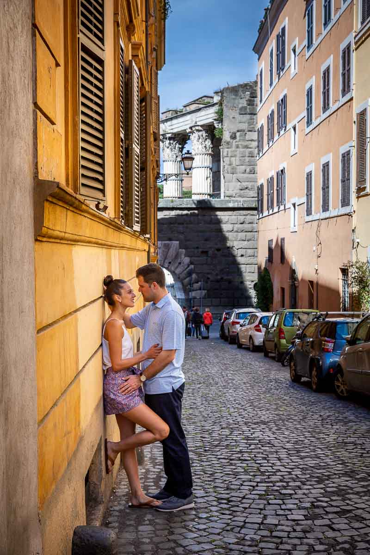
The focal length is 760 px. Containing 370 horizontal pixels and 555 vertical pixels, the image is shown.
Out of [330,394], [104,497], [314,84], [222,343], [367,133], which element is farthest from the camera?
[222,343]

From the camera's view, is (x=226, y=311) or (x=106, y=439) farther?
(x=226, y=311)

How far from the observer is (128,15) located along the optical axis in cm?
855

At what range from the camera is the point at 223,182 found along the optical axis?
1709 inches

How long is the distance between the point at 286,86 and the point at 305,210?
7122 mm

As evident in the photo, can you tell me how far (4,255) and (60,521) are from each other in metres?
1.63

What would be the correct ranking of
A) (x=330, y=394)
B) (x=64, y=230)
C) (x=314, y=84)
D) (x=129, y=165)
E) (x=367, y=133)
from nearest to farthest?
(x=64, y=230) < (x=129, y=165) < (x=330, y=394) < (x=367, y=133) < (x=314, y=84)

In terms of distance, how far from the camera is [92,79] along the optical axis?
15.6 feet

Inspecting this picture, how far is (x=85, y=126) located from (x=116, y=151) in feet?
8.59

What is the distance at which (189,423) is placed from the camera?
1026cm

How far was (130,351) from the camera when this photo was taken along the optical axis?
5773 mm

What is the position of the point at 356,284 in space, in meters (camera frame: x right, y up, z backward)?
(4.61, -0.18, -20.34)

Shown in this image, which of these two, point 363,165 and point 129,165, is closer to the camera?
point 129,165

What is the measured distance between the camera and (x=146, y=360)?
19.6ft

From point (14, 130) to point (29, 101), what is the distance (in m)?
0.32

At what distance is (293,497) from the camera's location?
6.33 m

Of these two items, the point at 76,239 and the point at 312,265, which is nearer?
the point at 76,239

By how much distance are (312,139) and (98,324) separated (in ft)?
75.1

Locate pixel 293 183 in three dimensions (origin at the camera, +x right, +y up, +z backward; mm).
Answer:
(4436, 3831, -31016)

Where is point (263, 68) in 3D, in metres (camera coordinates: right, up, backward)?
(4.08, 10.89, -39.47)

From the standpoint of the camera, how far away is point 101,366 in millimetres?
5656

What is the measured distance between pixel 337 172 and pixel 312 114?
4555 millimetres

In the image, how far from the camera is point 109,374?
18.6 feet
